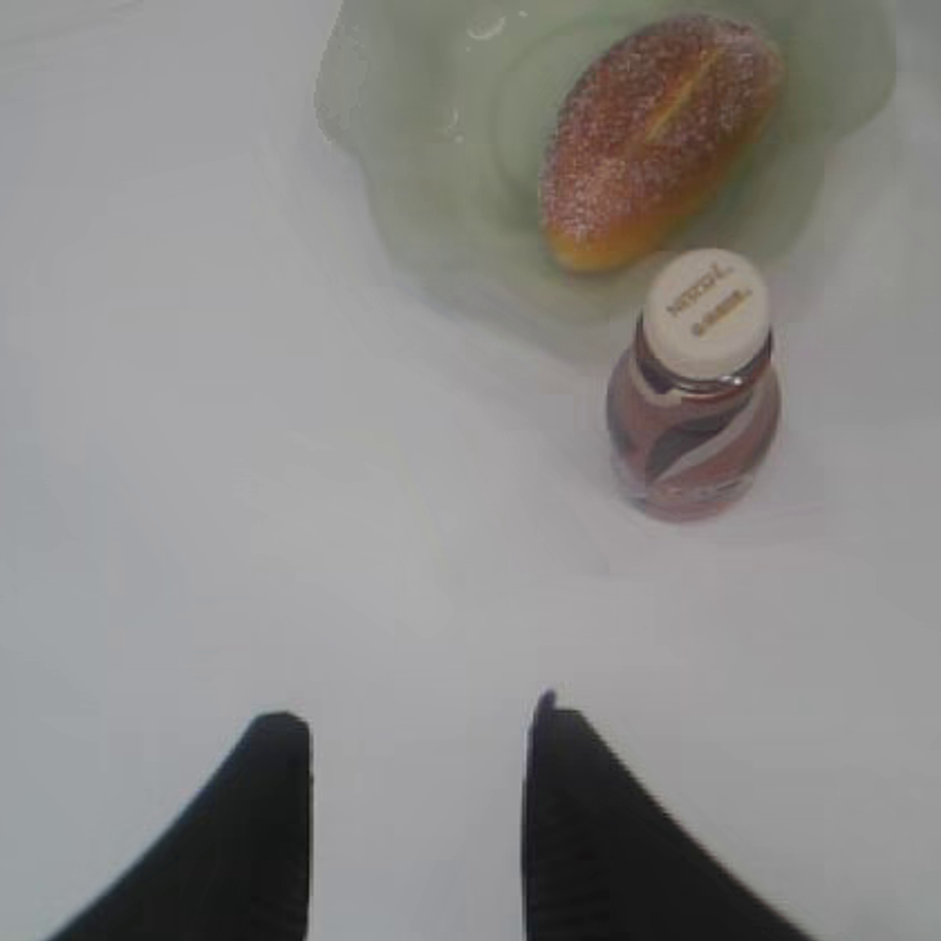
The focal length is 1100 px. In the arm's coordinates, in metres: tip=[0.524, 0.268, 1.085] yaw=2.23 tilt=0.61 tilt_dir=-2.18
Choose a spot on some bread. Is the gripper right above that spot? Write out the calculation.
Bread: pixel (666, 110)
Going straight down, the gripper lands at: (573, 756)
Error right in the image: about 0.043 m
Error up in the image: about 0.231 m
Image right, in the arm's axes = (cos(yaw), sin(yaw)) = (cos(2.23), sin(2.23)) = (-0.612, 0.790)
Image up, in the arm's axes = (-sin(yaw), cos(yaw)) = (-0.790, -0.612)
Move = error right * image right + error up * image up = 0.043 * (-0.612, 0.790) + 0.231 * (-0.790, -0.612) = (-0.209, -0.107) m
Goal = tip + move = (0.524, 0.268) + (-0.209, -0.107) = (0.315, 0.161) m
Length of the move = sqrt((-0.209)^2 + (-0.107)^2) = 0.235 m
Lined up (within 0.02 m)? 0.235 >= 0.02, so no
